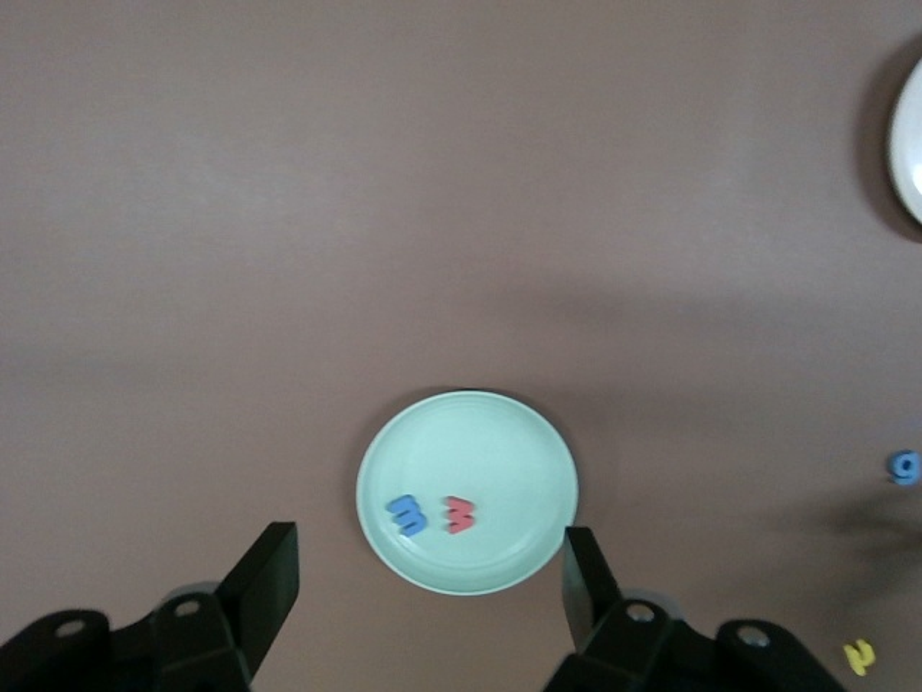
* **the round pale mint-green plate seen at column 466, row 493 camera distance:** 52.9 centimeters.
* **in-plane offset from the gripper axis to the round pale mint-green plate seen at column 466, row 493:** Right by 1.0 centimeters, then down by 10.4 centimeters.
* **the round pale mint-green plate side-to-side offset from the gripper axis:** Right by 1.0 centimeters.
